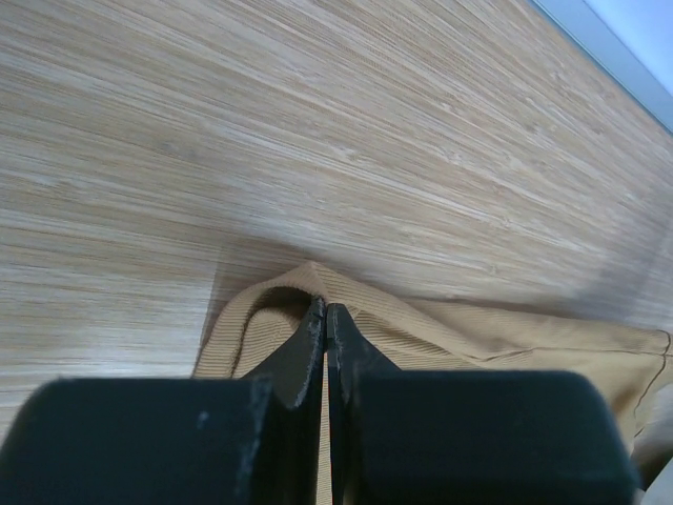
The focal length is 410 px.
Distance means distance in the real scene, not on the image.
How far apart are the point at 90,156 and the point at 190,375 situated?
3.56 inches

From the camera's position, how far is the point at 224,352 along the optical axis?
6.69 inches

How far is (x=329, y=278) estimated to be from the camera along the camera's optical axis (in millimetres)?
183

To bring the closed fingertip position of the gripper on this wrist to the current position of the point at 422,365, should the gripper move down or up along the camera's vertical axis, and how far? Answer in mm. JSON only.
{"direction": "down", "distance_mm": 45}

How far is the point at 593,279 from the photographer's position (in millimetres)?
326

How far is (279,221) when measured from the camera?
16.8cm

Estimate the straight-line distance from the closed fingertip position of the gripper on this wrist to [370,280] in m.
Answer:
0.058

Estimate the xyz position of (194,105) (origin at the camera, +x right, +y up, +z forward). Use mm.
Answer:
(-49, 51, 140)

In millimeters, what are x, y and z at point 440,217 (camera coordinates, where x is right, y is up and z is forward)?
(54, 20, 216)

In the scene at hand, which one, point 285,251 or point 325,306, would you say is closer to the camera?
point 325,306

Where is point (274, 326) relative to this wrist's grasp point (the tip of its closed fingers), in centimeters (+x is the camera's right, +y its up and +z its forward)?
(-2.3, -1.2, 2.7)

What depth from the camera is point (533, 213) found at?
0.258 meters

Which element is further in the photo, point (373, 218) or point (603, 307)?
point (603, 307)

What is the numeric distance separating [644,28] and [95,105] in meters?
0.301

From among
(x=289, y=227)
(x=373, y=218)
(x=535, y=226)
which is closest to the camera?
(x=289, y=227)

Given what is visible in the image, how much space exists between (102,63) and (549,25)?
21.9 centimetres

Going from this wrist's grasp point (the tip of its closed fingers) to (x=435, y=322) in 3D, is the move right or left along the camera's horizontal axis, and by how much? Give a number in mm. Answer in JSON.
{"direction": "right", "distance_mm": 57}

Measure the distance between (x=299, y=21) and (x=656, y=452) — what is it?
637 millimetres

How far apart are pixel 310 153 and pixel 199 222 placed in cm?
5.2

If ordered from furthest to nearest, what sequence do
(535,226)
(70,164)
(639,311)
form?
1. (639,311)
2. (535,226)
3. (70,164)

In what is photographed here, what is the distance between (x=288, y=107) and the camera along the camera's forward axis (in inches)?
6.19

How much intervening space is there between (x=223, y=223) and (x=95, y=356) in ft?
0.214

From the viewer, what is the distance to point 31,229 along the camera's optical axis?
0.411 ft

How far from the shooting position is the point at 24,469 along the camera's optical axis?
0.029 m

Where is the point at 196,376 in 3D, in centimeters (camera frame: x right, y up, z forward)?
(-5.7, -4.9, 16.7)

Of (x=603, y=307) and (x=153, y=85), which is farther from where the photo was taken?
(x=603, y=307)

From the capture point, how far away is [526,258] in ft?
0.878
